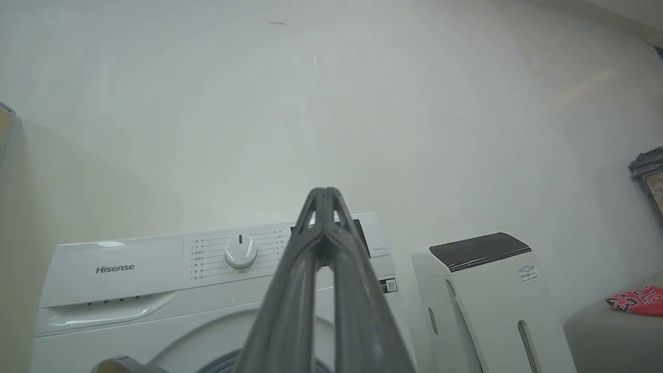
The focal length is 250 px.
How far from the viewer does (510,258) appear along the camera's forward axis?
0.77 metres

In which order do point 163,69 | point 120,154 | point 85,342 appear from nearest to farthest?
point 85,342 < point 120,154 < point 163,69

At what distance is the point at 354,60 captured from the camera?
1.21 m

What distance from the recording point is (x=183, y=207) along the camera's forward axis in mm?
800

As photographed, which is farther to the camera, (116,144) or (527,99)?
(527,99)

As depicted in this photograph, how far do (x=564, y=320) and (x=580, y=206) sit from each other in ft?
1.92

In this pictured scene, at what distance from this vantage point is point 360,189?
3.318ft

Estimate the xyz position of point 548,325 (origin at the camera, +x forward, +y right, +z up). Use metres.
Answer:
(0.728, 0.671, -0.449)

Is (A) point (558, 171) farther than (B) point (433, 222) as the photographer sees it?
Yes

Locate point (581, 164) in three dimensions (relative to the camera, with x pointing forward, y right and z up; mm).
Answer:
(1323, 1394, 77)

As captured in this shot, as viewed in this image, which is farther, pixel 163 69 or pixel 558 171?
pixel 558 171

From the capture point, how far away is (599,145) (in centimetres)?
138.4

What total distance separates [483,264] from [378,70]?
0.94 meters

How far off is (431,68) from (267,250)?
1272 millimetres

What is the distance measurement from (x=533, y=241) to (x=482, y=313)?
63.7 cm

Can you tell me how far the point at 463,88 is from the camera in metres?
1.30

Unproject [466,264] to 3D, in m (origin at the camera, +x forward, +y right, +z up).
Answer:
(0.739, 0.408, -0.256)

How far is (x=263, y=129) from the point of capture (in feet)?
3.25

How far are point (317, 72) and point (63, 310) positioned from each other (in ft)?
3.59

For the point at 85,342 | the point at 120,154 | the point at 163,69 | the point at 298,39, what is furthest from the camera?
the point at 298,39

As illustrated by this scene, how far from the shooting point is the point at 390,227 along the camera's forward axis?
983 mm

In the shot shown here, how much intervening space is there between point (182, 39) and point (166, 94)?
28.8 cm

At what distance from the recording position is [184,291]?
41.6 centimetres
